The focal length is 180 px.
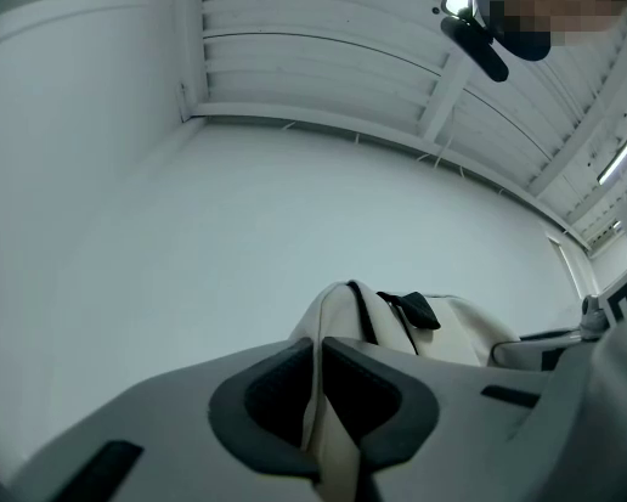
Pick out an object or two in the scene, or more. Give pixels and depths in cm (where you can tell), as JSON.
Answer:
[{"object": "plain white wall", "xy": [291, 219], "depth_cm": 80.1}, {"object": "long strip light", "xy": [621, 157]}, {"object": "white ribbed panel ceiling", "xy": [327, 24]}]

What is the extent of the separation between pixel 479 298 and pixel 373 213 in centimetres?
69.9

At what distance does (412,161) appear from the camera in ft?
4.272

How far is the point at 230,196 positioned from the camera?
0.820 metres

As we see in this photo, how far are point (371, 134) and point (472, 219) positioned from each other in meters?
0.958

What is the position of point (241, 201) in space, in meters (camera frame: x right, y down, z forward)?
(-0.340, -0.234, 0.814)

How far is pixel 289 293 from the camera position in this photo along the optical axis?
621 millimetres

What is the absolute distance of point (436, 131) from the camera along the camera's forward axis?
1090 mm

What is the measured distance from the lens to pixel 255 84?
1.069 meters

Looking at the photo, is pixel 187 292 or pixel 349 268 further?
pixel 349 268

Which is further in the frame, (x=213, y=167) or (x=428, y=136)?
(x=428, y=136)

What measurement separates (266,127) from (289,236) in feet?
3.572

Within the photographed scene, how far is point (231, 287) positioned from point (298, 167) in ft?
2.531

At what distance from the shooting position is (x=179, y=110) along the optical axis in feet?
3.251

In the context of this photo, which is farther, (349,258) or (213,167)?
(213,167)

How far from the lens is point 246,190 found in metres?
0.859

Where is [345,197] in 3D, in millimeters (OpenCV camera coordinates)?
(168, -281, 930)

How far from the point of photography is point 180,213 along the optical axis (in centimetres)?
71.9
